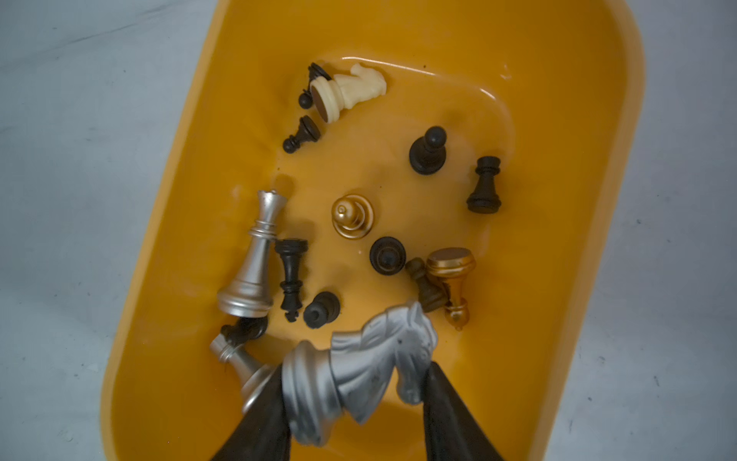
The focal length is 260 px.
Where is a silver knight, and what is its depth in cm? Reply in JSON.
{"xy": [359, 367], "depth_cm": 8.1}
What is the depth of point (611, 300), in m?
0.143
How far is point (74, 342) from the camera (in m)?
0.183
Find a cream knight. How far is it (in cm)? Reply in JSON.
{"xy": [350, 89], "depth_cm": 15.0}
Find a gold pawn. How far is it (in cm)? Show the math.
Location: (353, 217)
Edge pixels: (332, 216), (374, 216)
Apparent span = 374 − 332 = 42 px
Physical span ≈ 2.4 cm
Depth = focal length × physical span ÷ apparent span = 260 × 2.4 ÷ 42 = 14.9 cm
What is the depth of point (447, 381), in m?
0.076
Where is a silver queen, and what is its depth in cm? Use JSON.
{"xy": [255, 263], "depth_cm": 14.7}
